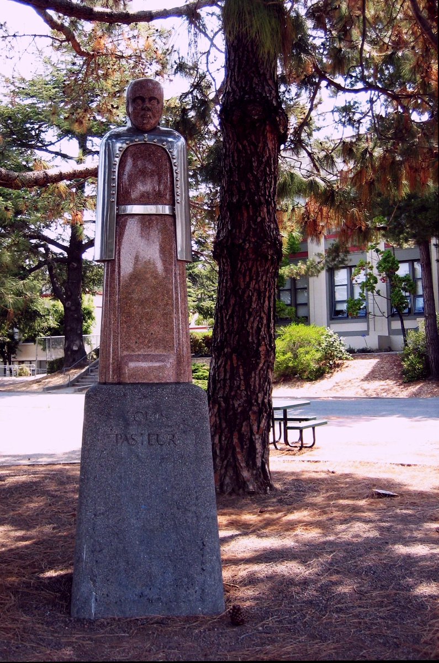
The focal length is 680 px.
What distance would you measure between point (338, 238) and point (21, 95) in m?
18.5

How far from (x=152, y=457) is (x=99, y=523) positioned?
0.46 m

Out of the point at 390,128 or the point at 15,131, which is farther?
the point at 15,131

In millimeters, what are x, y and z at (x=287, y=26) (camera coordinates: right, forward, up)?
(510, 5031, 2273)

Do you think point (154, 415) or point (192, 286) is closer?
point (154, 415)

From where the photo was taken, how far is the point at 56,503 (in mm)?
6637

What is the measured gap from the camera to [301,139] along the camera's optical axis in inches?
355

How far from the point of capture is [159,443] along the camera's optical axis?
12.8 feet

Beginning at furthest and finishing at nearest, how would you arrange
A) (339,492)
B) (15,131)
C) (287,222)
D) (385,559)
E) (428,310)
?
(15,131)
(428,310)
(287,222)
(339,492)
(385,559)

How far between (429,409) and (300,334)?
1015 cm

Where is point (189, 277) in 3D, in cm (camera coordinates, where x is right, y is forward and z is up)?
(-143, 3184, 257)

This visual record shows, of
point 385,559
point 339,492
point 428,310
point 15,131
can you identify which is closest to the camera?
point 385,559

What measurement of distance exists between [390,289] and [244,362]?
24.6m

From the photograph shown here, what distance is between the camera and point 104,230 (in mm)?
4121

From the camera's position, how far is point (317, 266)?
27.6m

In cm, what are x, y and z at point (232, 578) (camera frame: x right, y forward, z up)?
(9, 436, -159)

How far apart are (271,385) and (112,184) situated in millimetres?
3183

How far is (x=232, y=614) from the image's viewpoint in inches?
144

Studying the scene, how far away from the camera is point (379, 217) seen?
9484 millimetres

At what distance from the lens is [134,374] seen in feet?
13.2

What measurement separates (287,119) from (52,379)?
25.1m

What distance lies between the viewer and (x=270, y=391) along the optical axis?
672 centimetres
